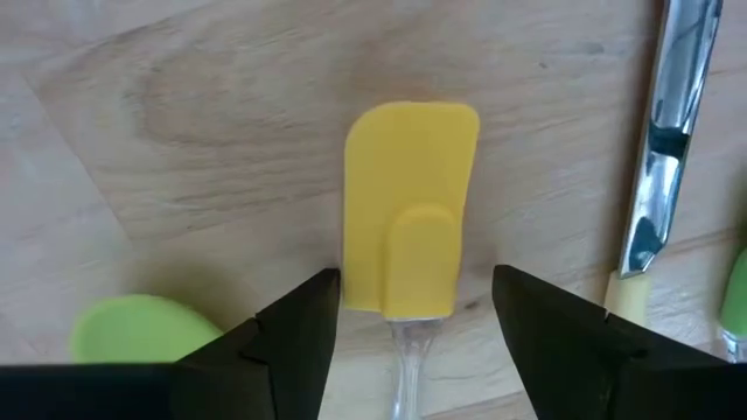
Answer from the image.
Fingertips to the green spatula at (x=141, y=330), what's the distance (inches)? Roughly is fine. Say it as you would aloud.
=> Three inches
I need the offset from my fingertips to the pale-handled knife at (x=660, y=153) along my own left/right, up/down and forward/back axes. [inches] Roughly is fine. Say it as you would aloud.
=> Right: two inches, up: two inches, back: zero inches
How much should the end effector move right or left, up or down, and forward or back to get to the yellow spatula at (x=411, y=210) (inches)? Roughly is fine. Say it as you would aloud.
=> Left: zero inches, up: one inch, back: one inch
